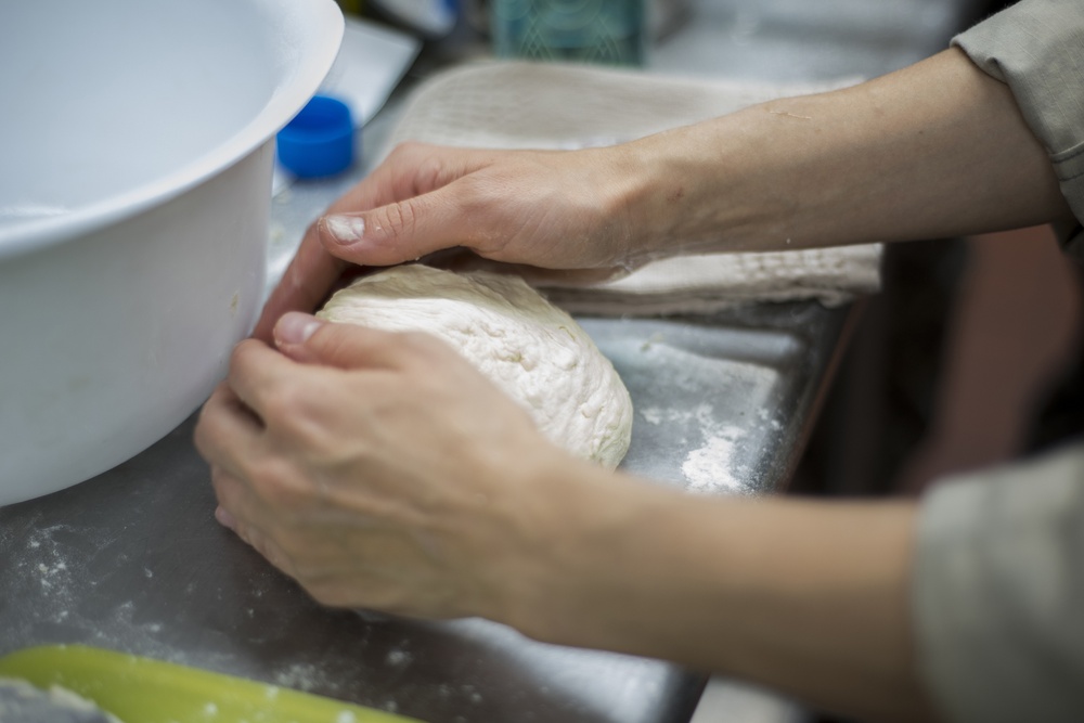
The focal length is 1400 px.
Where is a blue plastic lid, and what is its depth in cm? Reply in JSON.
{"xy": [318, 139], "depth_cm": 81.0}
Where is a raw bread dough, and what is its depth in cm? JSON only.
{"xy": [505, 348], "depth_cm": 60.8}
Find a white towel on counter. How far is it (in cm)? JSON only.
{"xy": [608, 123], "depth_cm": 83.7}
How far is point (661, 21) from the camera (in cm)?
98.8
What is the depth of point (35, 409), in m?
0.54
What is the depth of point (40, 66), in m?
0.66
